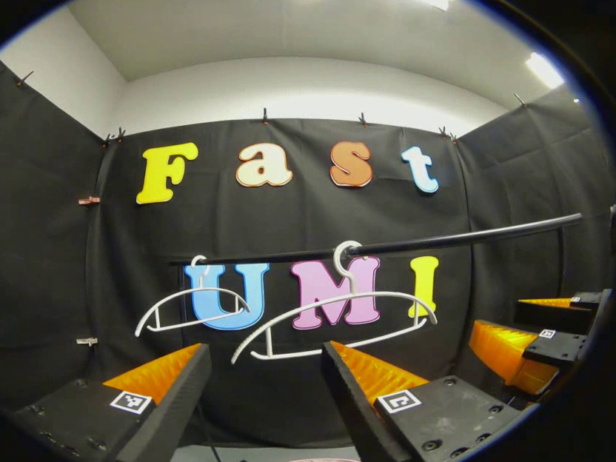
Q: Find the depth of the spot at column 375, row 278. Answer in centimeters. Reply in plain English.
A: The camera sees the spot at column 375, row 278 at a depth of 91.5 cm.
Q: Where along the depth axis is the spot at column 310, row 374, counting from the camera (centimeters)? Reply in plain English.
A: The z-distance from the camera to the spot at column 310, row 374 is 79.5 cm.
Q: What depth would a depth sensor at the camera report for the spot at column 246, row 74 (centimeters)? Reply in plain English.
A: The z-distance from the camera to the spot at column 246, row 74 is 132.8 cm.
Q: Tell me how far into the scene the spot at column 97, row 333 sits, measured from the camera. Answer in centimeters. Reply in plain English.
A: The spot at column 97, row 333 sits 60.8 cm from the camera.
Q: what is distance of the spot at column 276, row 343 to the camera
Answer in centimeters. Reply in plain English.
A: Judging by eye, the spot at column 276, row 343 is 80.3 cm from the camera.
Q: Along the viewing direction, how far away is the spot at column 72, row 187 (centimeters)? Reply in plain English.
A: The z-distance from the camera to the spot at column 72, row 187 is 62.0 cm.
